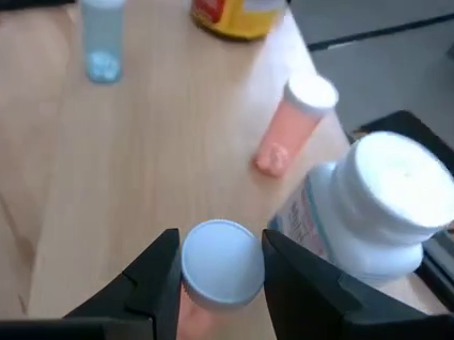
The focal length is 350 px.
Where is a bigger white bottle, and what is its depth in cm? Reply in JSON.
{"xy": [380, 214], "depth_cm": 12.9}
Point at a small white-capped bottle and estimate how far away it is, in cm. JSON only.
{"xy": [220, 261], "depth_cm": 10.1}
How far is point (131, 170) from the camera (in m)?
0.219
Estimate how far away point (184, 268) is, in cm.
9.8
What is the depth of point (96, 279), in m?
0.179
